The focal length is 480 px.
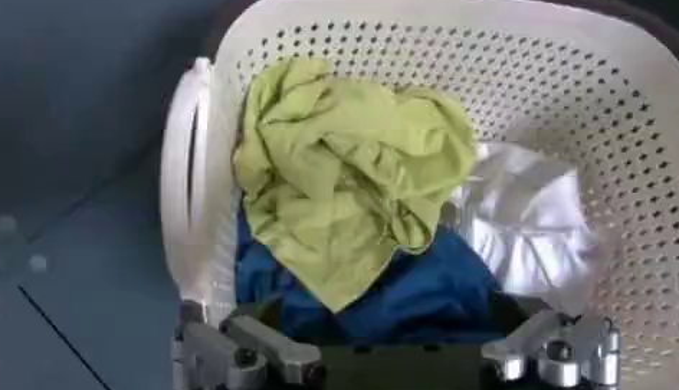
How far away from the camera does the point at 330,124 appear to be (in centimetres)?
38.2

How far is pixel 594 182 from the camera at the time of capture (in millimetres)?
443

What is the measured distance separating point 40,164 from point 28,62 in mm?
103

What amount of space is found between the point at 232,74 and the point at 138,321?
23.4cm

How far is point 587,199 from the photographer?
17.72 inches

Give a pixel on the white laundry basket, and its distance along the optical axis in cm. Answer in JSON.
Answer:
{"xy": [627, 81], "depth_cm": 39.7}

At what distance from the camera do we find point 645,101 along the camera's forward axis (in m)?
0.392

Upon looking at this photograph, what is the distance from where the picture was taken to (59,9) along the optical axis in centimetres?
47.8

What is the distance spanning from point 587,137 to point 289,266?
304 mm

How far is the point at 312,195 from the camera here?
0.377 meters

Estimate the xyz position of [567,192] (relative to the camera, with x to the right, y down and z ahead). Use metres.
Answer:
(0.221, -0.003, 0.446)

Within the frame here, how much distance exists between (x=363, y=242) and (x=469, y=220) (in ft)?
0.380

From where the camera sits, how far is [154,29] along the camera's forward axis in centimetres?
48.3

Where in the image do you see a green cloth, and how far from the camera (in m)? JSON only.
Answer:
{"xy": [340, 167], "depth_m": 0.394}

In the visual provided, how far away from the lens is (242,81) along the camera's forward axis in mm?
374

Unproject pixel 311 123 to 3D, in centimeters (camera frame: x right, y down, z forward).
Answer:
(-2.2, -5.7, 38.0)
